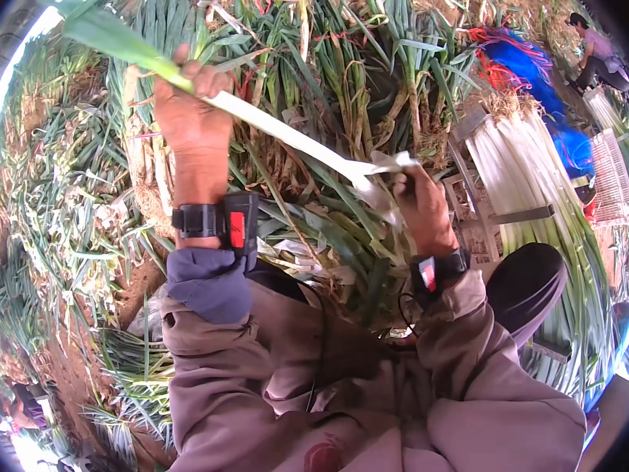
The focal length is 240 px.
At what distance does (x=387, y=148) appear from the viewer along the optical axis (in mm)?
777

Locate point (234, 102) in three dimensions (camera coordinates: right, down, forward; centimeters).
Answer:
(-9.0, -15.2, 23.6)

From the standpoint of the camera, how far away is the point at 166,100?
0.20 metres

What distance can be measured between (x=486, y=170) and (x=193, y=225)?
2.307 ft

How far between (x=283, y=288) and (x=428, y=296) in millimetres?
228

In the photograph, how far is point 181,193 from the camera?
0.23m

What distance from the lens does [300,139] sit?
29.4 cm

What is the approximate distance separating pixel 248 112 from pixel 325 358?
37.2 cm

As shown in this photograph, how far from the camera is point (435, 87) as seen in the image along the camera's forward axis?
79.7cm

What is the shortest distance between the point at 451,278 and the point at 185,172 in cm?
36.6

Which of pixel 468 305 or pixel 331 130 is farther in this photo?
pixel 331 130

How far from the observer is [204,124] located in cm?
22.2

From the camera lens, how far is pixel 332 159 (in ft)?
1.06

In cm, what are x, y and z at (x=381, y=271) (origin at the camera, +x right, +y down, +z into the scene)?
(14.9, 8.0, 52.4)

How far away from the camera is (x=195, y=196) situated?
0.768ft

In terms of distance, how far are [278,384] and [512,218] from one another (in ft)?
2.20

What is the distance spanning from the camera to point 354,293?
1.862 feet

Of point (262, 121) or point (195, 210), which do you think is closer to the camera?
point (195, 210)

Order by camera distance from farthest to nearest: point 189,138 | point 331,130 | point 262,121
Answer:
point 331,130
point 262,121
point 189,138

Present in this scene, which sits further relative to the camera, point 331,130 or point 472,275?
point 331,130

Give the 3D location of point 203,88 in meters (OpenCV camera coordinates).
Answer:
(-0.115, -0.155, 0.200)

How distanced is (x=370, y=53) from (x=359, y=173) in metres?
0.92

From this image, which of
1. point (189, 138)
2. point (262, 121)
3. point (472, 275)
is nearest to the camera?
point (189, 138)
